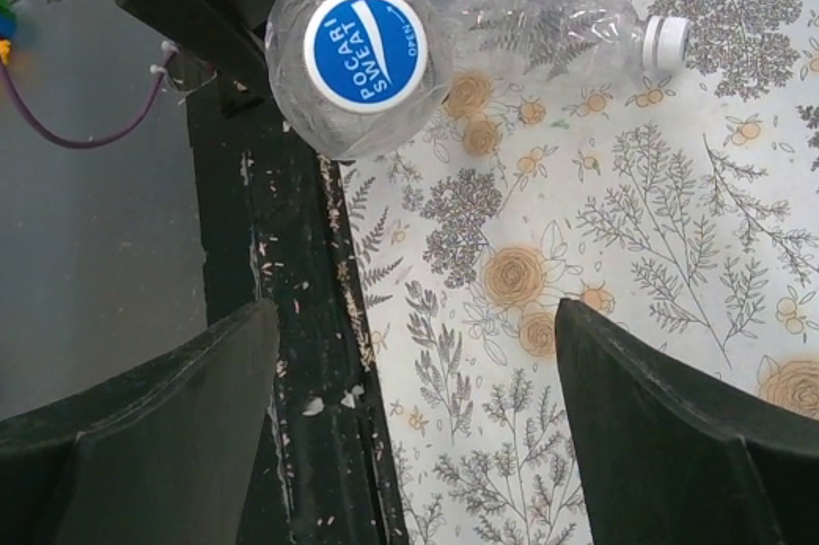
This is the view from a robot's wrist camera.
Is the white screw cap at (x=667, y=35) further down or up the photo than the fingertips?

Up.

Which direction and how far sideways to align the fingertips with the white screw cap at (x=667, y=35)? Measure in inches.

Right: 5.5 in.

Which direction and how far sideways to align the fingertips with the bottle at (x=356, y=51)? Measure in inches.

Left: 0.6 in.

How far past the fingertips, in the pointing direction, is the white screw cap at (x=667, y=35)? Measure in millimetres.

232 mm.

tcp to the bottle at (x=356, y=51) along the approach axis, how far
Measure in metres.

0.043 m.

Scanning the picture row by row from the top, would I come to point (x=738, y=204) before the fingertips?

Yes.

